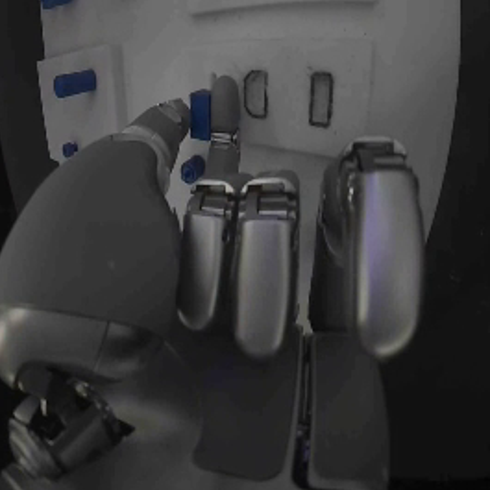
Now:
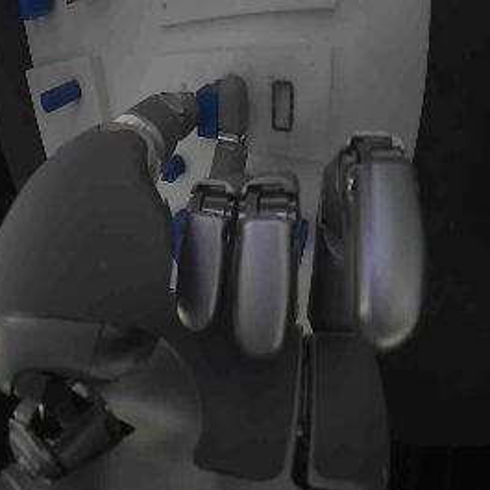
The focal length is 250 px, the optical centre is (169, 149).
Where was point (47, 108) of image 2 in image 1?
[60, 93]
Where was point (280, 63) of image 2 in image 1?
[320, 54]
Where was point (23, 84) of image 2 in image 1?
[33, 75]
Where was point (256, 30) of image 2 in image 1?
[294, 22]
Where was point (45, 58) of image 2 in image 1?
[59, 49]
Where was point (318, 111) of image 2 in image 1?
[358, 106]
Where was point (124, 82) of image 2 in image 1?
[146, 75]
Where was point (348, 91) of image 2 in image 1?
[386, 88]
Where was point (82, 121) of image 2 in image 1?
[95, 112]
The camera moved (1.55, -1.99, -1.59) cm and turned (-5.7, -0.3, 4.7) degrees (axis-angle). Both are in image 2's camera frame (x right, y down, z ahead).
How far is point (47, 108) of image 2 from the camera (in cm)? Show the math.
Match in image 1: (60, 93)
Lens distortion: too large to triangulate
Depth by eye ~ 20.7 cm
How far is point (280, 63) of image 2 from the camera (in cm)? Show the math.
Match in image 1: (320, 54)
Lens distortion: too large to triangulate
Depth by eye ~ 12.3 cm
